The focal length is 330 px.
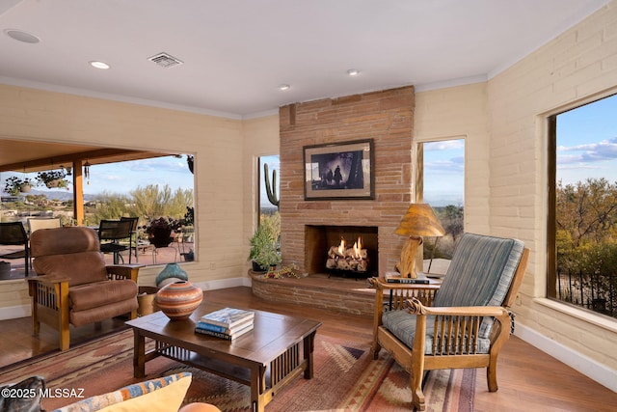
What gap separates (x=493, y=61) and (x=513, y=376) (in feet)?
9.47

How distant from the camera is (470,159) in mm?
3795

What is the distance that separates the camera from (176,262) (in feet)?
16.1

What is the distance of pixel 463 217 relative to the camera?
3873mm

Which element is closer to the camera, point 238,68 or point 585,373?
point 585,373

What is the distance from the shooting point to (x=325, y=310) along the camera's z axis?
4016 mm

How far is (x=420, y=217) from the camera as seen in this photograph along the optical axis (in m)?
2.92

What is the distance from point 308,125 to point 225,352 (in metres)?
3.38

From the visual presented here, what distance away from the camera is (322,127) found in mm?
4516

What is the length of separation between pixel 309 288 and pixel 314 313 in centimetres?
33

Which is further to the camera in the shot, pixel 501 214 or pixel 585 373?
pixel 501 214

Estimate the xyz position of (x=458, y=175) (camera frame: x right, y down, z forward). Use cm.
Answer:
(177, -36, 392)

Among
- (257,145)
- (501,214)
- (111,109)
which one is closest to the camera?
(501,214)

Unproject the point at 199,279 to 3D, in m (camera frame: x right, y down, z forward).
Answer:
(-1.64, 1.10, 4.99)

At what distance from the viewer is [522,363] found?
2650 mm

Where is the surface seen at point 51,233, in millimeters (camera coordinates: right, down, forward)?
(-2619, 275, 3387)

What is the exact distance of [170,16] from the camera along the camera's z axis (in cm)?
253

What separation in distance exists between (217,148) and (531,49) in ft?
13.4

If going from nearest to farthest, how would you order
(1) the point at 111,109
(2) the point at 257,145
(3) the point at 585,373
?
(3) the point at 585,373 < (1) the point at 111,109 < (2) the point at 257,145

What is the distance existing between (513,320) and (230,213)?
3952 mm

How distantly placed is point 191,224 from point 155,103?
179cm

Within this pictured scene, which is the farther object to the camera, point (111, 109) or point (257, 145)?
point (257, 145)

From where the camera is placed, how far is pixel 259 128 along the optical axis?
520cm
